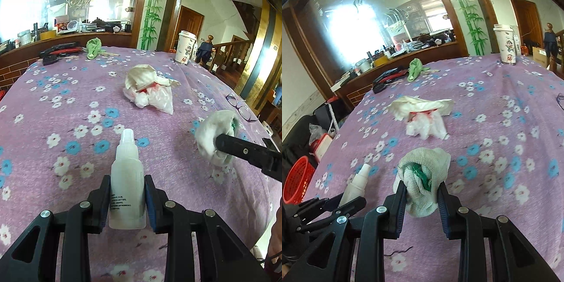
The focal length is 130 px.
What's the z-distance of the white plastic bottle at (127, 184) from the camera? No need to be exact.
It's about 4 in away.
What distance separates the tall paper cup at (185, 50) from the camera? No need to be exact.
Close to 20 in.
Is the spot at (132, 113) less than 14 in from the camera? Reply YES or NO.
YES.
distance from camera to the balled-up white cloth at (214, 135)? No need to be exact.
Roughly 5 in from the viewpoint.
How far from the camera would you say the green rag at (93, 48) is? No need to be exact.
Maybe 17 in.
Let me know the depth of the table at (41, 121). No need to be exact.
7 in from the camera.
